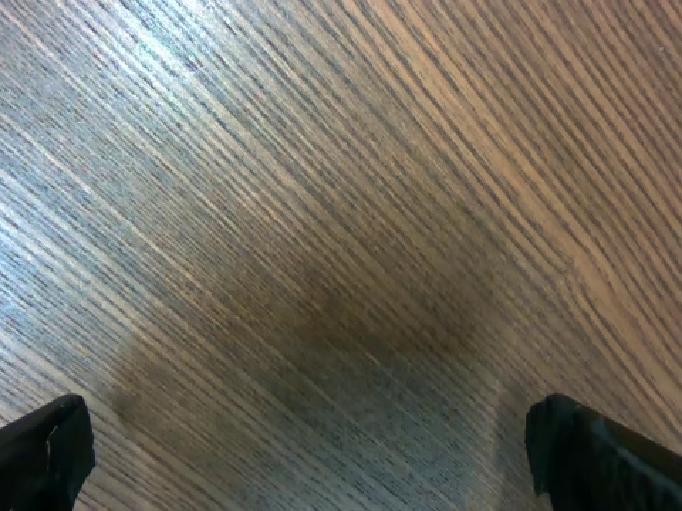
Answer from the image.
Prompt: How far into the scene is the spot at <183, 129>, counting from the camera?
Response: ~9.8 cm.

Prompt: Determine the distance from the spot at <10, 192> to the spot at <563, 44>.
Response: ~12.8 cm.

Prompt: Estimate the distance that separates the spot at <300, 270> and the spot at <14, 210>.
Response: ~6.3 cm.

Prompt: Could you estimate how far the spot at <300, 270> is from the camera?
Response: ~10.6 cm.

Prompt: Can you tell how far the spot at <10, 192> is from the camera?
Response: ~9.4 cm.

Prompt: Could you tell me how far apart the spot at <665, 459> and the spot at <76, 456> really are?
Response: ~10.1 cm.

